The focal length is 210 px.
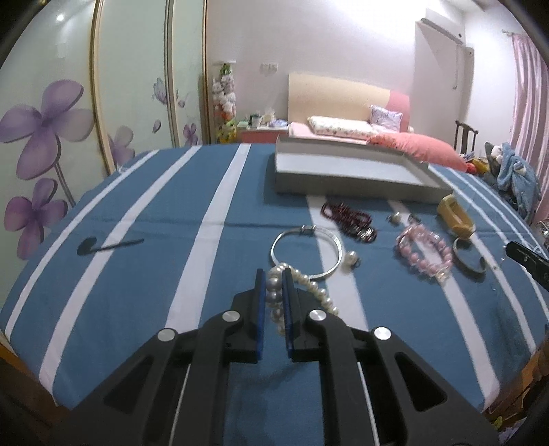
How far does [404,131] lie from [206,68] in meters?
2.36

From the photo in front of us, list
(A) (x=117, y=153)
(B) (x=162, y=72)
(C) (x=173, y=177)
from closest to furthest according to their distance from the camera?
(C) (x=173, y=177)
(A) (x=117, y=153)
(B) (x=162, y=72)

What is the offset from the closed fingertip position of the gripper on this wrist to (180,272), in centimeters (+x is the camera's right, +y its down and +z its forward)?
(-8.8, 1.1, 5.1)

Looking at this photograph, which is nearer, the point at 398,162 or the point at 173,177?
the point at 173,177

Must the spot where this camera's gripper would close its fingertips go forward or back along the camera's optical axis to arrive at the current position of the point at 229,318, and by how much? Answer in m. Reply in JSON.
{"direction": "back", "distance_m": 0.061}

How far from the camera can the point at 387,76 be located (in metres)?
1.72

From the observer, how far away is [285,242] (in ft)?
0.72

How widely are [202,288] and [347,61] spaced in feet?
8.24

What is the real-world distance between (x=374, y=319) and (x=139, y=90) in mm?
1374

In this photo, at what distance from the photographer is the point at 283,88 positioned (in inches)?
75.00

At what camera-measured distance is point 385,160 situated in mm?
445

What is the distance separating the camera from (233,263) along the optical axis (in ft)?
0.64

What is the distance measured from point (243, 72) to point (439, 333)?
2421 mm

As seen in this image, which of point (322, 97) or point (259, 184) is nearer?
point (259, 184)

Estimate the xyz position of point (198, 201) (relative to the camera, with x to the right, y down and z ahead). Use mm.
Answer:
(-106, -31, 281)

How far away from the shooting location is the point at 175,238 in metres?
0.22

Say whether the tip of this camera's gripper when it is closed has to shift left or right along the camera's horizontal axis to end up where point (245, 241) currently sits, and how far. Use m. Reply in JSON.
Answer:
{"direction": "left", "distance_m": 0.030}

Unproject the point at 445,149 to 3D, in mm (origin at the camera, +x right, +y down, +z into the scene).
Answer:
(1216, -527, 1057)

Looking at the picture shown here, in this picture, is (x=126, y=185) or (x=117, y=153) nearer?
(x=126, y=185)

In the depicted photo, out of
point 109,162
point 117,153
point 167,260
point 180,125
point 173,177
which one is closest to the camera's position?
point 167,260

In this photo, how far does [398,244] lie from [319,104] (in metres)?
2.19

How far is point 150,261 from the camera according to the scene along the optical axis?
18.9 centimetres

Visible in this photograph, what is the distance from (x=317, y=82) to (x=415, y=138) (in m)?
1.23

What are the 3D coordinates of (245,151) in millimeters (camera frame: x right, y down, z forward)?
(-66, -167, 461)

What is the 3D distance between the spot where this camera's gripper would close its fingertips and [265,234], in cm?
10.2

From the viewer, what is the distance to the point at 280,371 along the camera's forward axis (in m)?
0.12

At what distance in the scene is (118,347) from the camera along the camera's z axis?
112mm
